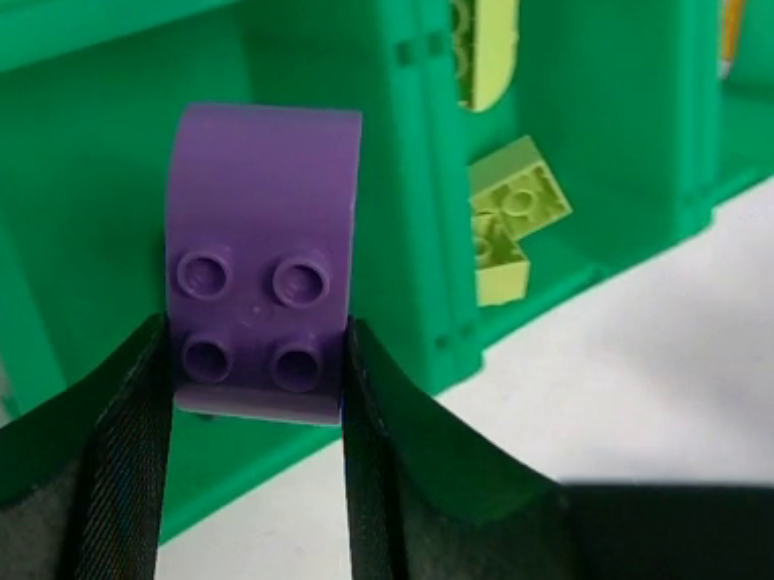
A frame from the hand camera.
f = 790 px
Within the frame, could more equal-width items be lined up side by side to the right of the yellow-green lego at x=516, y=184 than to its left? no
Sorting items by how far they are from the camera, farthest first, does the yellow-green lego at x=516, y=184 come after the purple lego at x=263, y=174? no
Which direction would be a mistaken instruction for sliding from the yellow-green lego at x=516, y=184 over to the purple lego at x=263, y=174 in this image, right or left? right
